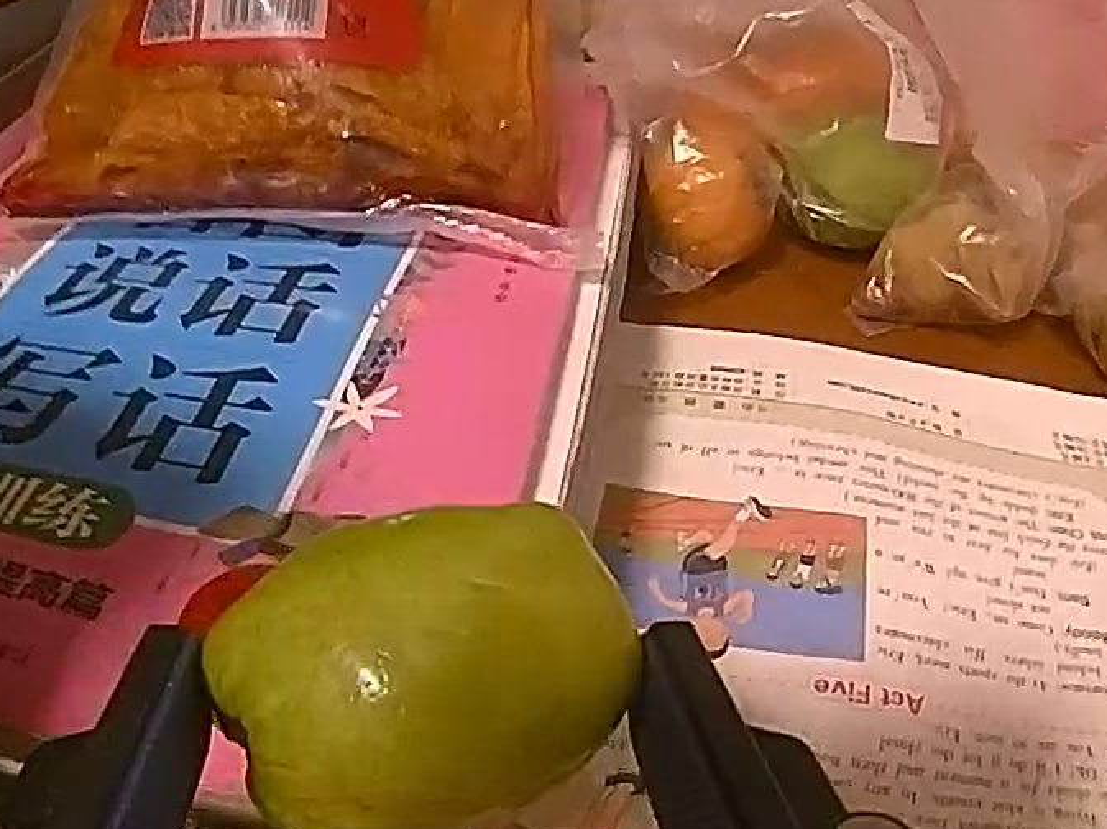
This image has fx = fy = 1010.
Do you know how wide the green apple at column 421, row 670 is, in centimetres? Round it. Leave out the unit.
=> 4
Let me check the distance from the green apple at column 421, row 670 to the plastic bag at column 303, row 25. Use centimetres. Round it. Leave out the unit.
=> 22
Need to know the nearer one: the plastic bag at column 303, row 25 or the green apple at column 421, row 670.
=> green apple
